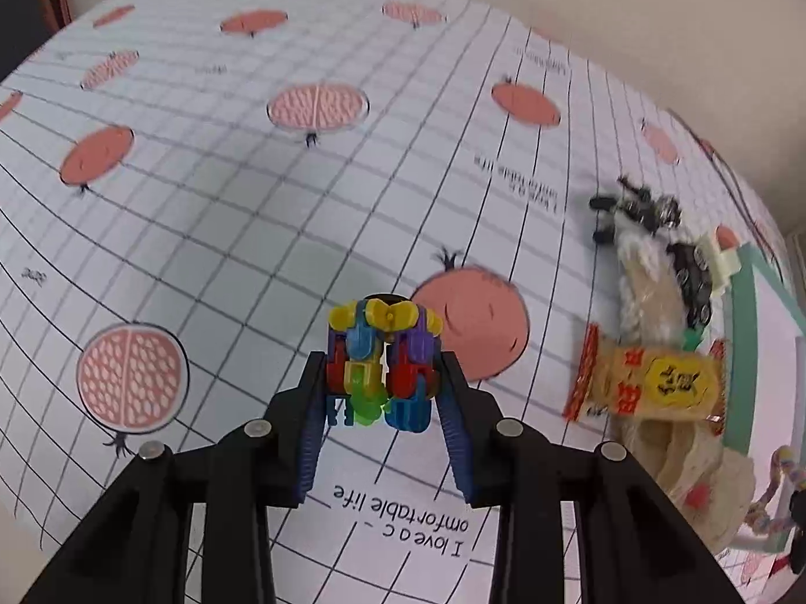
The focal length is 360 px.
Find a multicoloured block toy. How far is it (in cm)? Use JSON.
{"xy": [372, 323], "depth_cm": 10.5}
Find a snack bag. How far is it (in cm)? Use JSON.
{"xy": [668, 384], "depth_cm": 12.9}
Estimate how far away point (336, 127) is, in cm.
22.4
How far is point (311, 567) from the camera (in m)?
0.116
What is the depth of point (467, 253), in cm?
19.4
